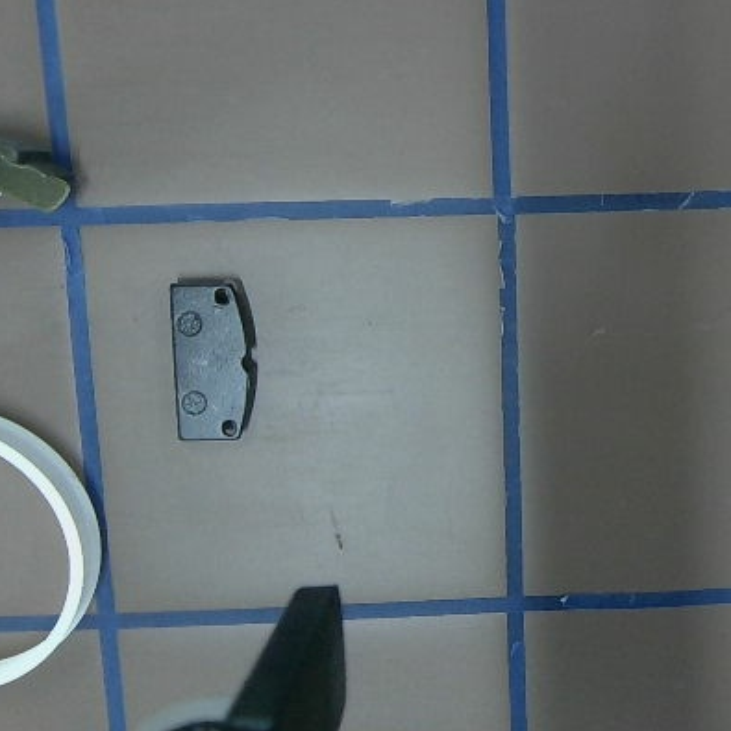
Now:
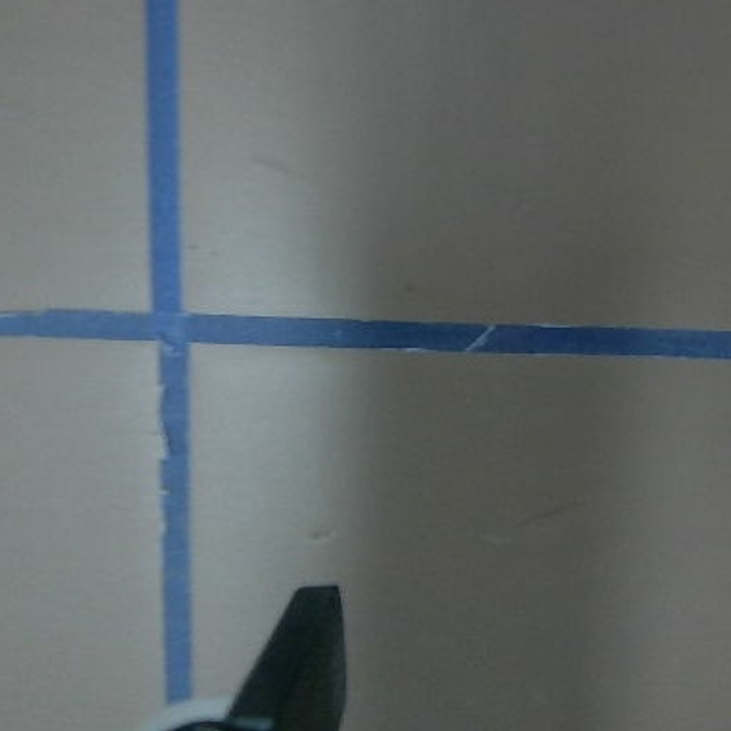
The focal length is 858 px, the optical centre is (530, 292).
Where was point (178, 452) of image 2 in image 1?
[510, 283]
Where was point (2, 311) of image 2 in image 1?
[406, 202]
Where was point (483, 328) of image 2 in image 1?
[687, 194]
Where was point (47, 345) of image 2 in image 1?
[432, 221]
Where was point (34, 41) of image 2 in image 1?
[429, 41]
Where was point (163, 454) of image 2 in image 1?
[502, 284]
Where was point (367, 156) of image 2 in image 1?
[618, 95]
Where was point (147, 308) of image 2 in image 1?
[490, 193]
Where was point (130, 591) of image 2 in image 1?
[478, 374]
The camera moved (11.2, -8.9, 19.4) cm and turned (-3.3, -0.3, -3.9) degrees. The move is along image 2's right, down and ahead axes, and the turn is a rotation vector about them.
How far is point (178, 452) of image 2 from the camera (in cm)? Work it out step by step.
Match in image 1: (510, 283)
Lens distortion: small
Corrected for the turn = (510, 283) rotated by (3.3, 0.3, 3.9) degrees = (517, 232)
Parallax in x = 517 − 178 = 339 px
Pixels from centre = 517 − 530 = -13 px
Depth = (focal length × move right − pixels from centre × move ahead) / parallax = (858 × 11.2 − (-13) × 19.4) / 339 = (9609.6 − (-252.2)) / 339 = 9861.8 / 339 = 29.1 cm
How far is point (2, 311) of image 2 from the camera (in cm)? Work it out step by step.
Match in image 1: (406, 202)
Lens distortion: small
Corrected for the turn = (406, 202) rotated by (3.3, 0.3, 3.9) degrees = (418, 144)
Parallax in x = 418 − 2 = 416 px
Pixels from centre = 418 − 530 = -112 px
Depth = (focal length × move right − pixels from centre × move ahead) / parallax = (858 × 11.2 − (-112) × 19.4) / 416 = (9609.6 − (-2172.8)) / 416 = 11782.4 / 416 = 28.3 cm
